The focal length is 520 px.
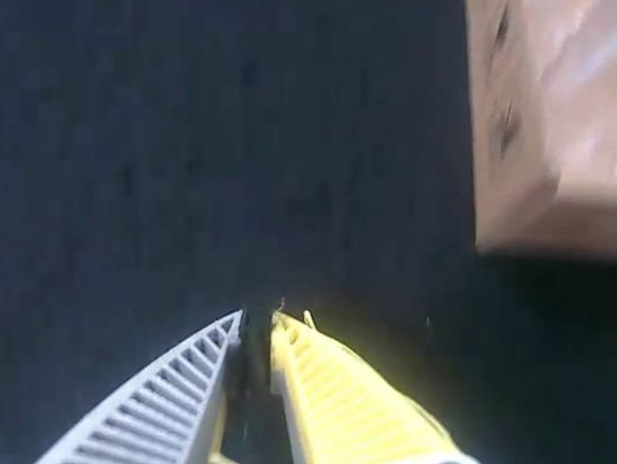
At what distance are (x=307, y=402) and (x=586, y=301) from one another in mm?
118

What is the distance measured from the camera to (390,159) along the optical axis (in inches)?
7.31

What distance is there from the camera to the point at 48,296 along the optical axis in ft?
0.531

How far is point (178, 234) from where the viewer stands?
0.564ft

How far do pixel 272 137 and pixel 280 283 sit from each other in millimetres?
55

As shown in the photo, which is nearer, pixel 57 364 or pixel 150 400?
pixel 150 400

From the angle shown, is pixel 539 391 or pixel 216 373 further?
pixel 539 391

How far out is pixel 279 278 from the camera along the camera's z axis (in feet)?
0.552

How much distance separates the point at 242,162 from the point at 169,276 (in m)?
0.047

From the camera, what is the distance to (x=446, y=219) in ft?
0.585

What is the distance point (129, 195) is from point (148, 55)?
59 millimetres

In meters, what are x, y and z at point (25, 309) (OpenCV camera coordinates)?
(-0.087, 0.024, 0.160)

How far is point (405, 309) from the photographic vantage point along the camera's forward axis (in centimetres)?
16.6

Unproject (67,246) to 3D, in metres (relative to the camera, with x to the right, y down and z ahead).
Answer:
(-0.078, 0.005, 0.168)

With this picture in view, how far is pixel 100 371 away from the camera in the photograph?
0.154m

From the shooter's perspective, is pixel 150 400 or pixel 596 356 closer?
pixel 150 400

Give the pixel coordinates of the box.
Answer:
(567, 98)

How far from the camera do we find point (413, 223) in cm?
17.7
